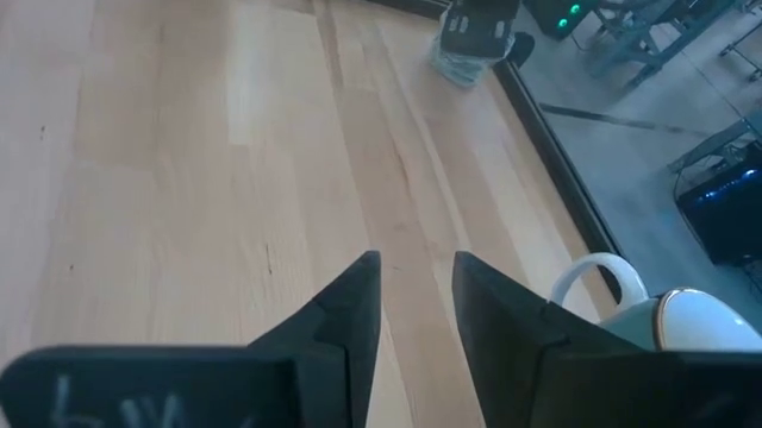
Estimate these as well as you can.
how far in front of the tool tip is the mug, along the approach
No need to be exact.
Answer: ~7 cm.
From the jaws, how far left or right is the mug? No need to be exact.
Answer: 14 cm right.
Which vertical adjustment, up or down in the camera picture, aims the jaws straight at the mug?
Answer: Down.
